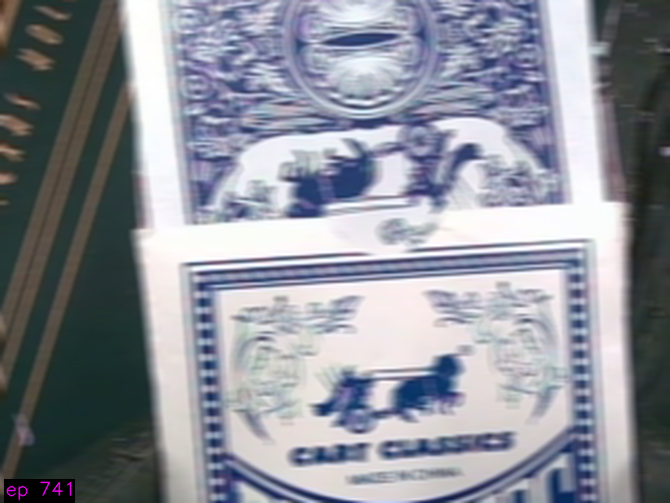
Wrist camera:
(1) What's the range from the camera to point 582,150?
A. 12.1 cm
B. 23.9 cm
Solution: A.
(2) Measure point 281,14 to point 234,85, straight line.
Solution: 1.2 cm
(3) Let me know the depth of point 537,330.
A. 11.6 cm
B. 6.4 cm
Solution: A.
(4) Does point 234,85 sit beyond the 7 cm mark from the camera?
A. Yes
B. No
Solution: A.
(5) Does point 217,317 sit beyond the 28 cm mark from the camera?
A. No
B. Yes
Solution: A.
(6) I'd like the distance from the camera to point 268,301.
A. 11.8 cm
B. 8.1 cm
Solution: A.
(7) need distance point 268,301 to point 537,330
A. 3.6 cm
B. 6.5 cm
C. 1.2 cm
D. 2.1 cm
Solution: A.
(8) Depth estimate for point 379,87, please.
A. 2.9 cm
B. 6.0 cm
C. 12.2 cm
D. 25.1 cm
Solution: C.
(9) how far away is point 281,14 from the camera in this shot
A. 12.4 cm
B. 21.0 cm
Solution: A.
